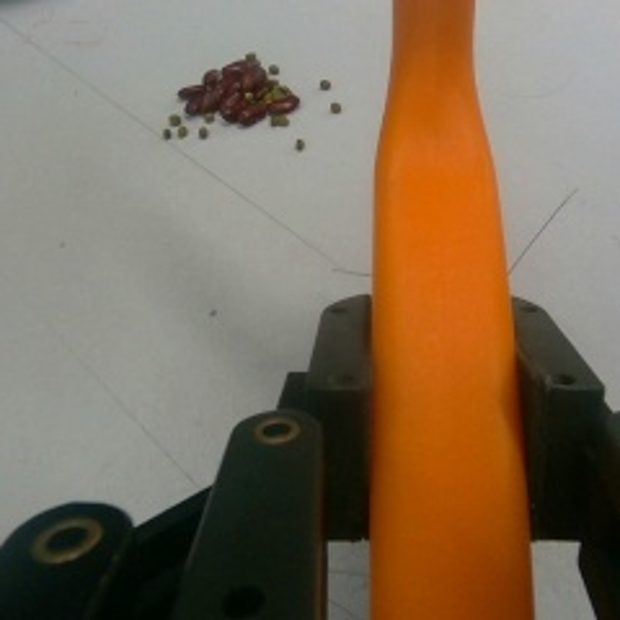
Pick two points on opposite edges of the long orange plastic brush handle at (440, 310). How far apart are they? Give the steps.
Actual size ≈ 2.1 cm
Edges: (376, 312), (510, 308)
Apparent size = √((510 - 376)² + (312 - 308)²) = 134 px
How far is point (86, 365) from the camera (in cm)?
19.9
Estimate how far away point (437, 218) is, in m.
0.10
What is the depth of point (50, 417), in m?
0.19
